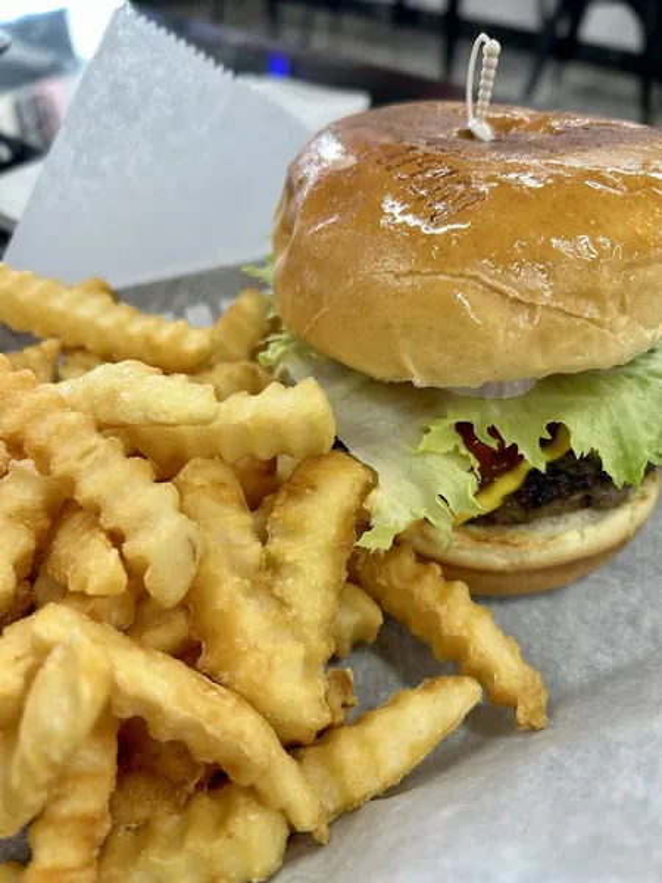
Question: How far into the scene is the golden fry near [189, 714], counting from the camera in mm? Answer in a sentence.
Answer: It's roughly 243 mm from the lens.

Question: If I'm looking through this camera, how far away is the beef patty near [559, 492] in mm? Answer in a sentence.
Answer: It's 321 mm away.

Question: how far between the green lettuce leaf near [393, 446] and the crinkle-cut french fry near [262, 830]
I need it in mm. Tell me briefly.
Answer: Approximately 100 mm.

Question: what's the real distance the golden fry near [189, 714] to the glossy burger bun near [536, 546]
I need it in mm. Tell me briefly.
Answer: About 113 mm apart.

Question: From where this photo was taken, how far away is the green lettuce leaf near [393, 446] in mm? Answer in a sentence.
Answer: Its depth is about 313 mm.

